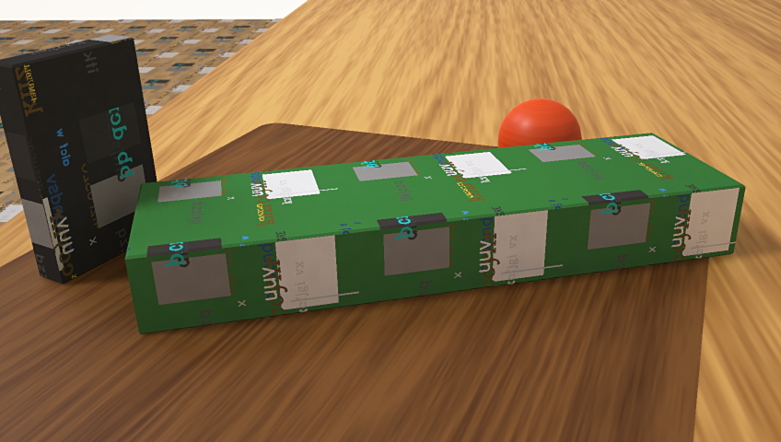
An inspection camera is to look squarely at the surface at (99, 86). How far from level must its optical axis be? 0 deg
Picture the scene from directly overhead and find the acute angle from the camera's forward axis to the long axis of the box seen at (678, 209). 78 deg
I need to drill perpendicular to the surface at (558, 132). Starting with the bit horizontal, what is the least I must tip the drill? 28 deg
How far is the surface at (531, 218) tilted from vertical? 0 deg
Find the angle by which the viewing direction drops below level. 25 deg
